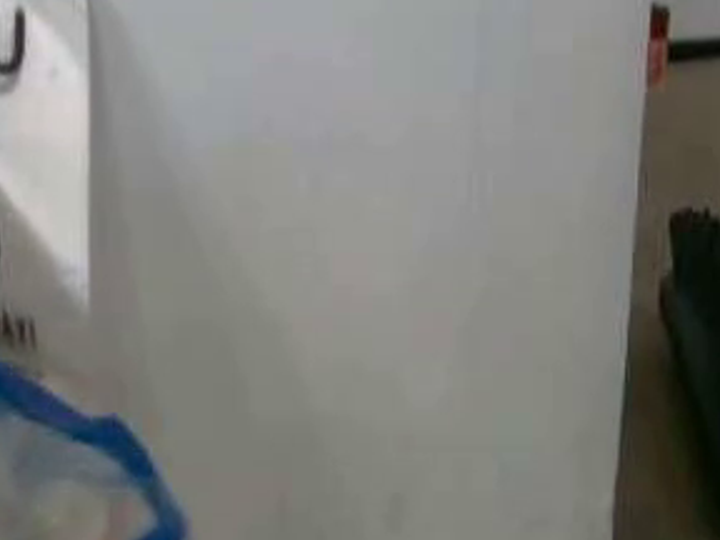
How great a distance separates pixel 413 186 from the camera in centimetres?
57.4

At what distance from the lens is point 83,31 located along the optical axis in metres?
0.47

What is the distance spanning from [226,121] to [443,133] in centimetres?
15.0

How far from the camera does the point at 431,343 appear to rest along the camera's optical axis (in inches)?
23.92

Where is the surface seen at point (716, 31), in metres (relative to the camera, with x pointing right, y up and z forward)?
(1.222, 0.625, 2.974)

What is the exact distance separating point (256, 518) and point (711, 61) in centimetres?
284.3

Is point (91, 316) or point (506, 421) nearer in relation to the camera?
point (91, 316)

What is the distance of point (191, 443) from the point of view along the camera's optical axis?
0.59 metres

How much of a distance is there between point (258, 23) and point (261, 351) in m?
0.17

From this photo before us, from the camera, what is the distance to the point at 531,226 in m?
0.60

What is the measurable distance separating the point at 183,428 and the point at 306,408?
90 millimetres

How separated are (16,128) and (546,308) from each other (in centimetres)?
38.4

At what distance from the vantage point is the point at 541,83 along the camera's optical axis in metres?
0.57

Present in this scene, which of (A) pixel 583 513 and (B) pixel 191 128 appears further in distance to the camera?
(A) pixel 583 513

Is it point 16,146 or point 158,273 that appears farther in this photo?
point 158,273

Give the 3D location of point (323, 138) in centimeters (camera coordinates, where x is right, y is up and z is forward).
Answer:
(-2.6, 6.7, 55.2)

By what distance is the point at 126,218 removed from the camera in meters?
0.54

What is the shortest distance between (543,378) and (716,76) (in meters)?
2.52

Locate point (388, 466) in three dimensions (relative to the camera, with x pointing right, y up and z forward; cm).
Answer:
(1.9, -11.1, 62.8)

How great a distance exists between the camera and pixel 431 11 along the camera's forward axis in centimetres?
54.5

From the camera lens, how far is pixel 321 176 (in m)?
0.56
